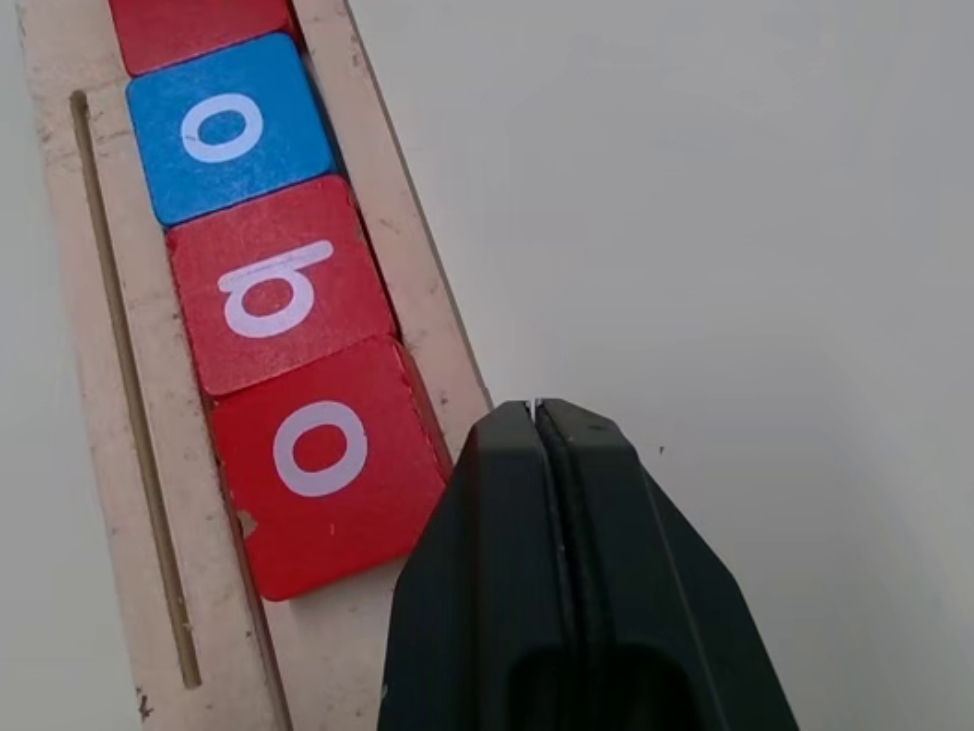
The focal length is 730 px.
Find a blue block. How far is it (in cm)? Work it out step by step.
Location: (229, 128)
Endpoints: (140, 156), (312, 99)
Apparent span = sqrt((312 - 140)^2 + (156 - 99)^2) = 181 px
Actual span ≈ 2.9 cm
Distance = focal length * actual span / apparent span = 730 * 2.9 / 181 = 11.7 cm
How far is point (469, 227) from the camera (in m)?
0.12
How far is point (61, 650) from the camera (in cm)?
10.6
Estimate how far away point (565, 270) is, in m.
0.12
